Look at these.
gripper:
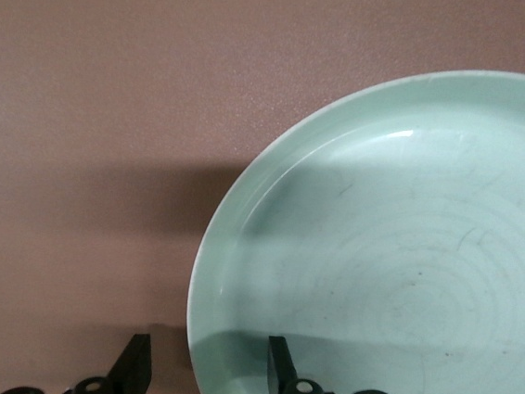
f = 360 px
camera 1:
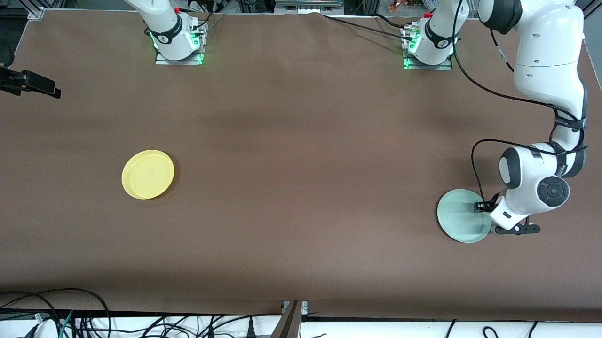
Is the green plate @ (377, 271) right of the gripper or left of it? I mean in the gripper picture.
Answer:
right
